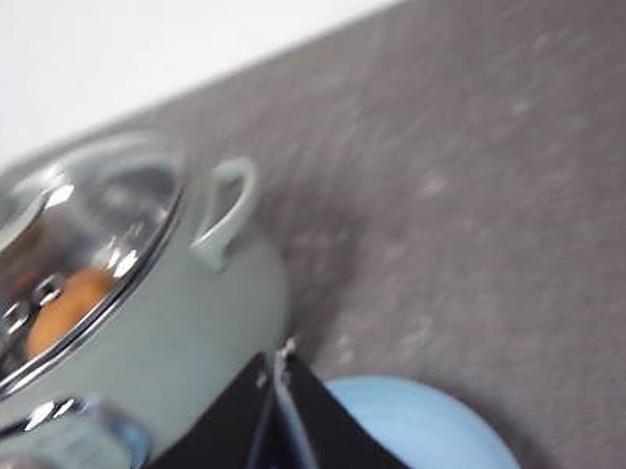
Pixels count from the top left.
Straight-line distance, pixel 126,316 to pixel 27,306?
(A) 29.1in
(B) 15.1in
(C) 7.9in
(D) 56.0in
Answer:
C
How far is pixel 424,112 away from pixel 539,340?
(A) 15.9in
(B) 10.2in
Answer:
B
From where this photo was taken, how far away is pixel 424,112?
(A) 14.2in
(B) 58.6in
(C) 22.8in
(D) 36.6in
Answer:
C
